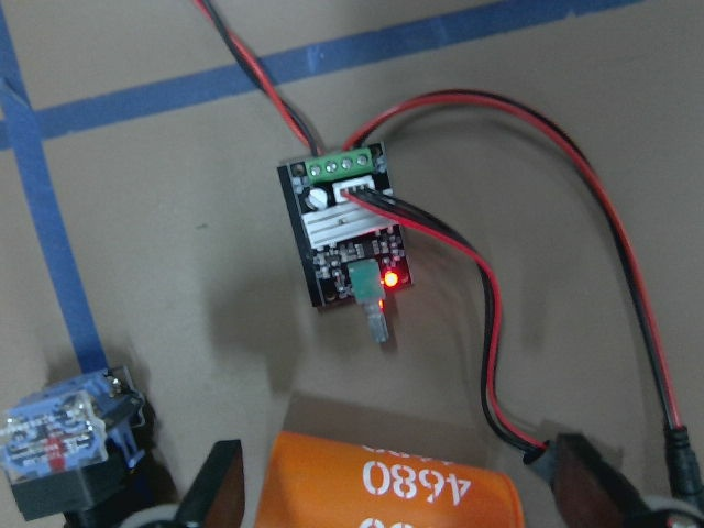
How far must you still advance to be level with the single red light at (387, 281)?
20 mm.

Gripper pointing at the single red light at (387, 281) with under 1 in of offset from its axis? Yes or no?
No.

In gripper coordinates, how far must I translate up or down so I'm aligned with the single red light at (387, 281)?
Up by 50 mm.

